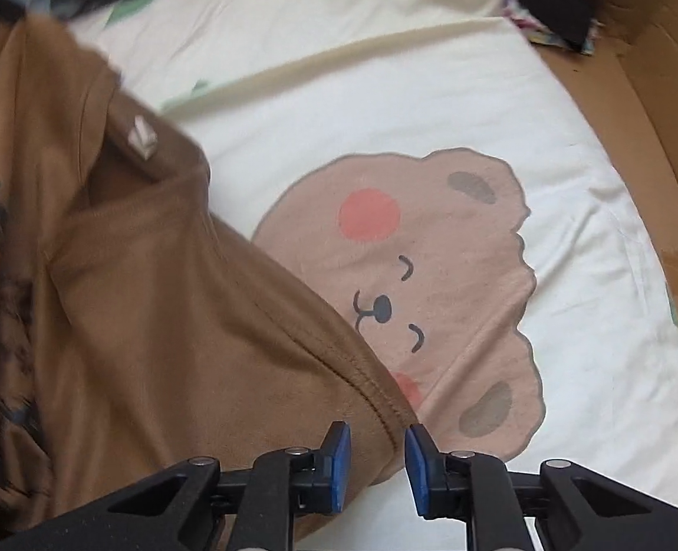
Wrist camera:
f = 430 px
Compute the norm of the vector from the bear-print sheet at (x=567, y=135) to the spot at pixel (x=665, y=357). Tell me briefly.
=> Approximately 187 millimetres.
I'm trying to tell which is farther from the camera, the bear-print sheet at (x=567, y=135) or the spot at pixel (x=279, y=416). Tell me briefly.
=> The bear-print sheet at (x=567, y=135), by depth.
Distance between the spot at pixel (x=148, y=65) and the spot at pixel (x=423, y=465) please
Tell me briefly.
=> That's roughly 363 millimetres.
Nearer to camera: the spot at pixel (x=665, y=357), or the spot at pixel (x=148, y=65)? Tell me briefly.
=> Looks like the spot at pixel (x=665, y=357).
